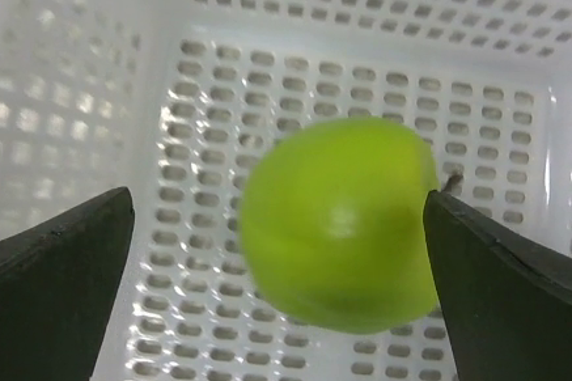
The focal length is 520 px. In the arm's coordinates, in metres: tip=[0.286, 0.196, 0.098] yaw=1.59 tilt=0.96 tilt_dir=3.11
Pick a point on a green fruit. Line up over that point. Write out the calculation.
Green fruit: at (331, 210)
Spot straight below the gripper: (274, 202)
Error right in the picture ≈ 0.017 m
Error up in the picture ≈ -0.002 m
Picture right, in the arm's axes = (cos(yaw), sin(yaw)) = (cos(1.59), sin(1.59)) = (-0.019, 1.000)
Picture up, in the arm's axes = (-sin(yaw), cos(yaw)) = (-1.000, -0.019)
Move = error right × picture right + error up × picture up = 0.017 × (-0.019, 1.000) + (-0.002) × (-1.000, -0.019) = (0.002, 0.017) m
Target = tip + move = (0.286, 0.196) + (0.002, 0.017) = (0.288, 0.213) m
Distance to move = √(0.002² + 0.017²) = 0.017 m
Lined up already (within 0.02 m)? 0.017 < 0.02, so yes
